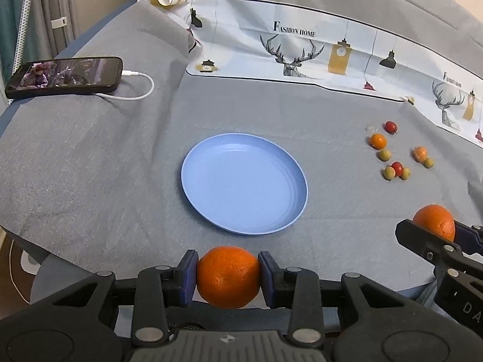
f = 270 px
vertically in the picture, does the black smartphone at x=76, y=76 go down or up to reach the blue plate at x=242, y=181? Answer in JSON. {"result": "down"}
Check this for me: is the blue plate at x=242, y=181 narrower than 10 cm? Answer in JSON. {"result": false}
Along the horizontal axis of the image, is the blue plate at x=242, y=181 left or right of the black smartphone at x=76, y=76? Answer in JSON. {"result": "right"}
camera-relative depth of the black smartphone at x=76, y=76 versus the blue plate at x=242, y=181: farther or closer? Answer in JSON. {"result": "closer"}
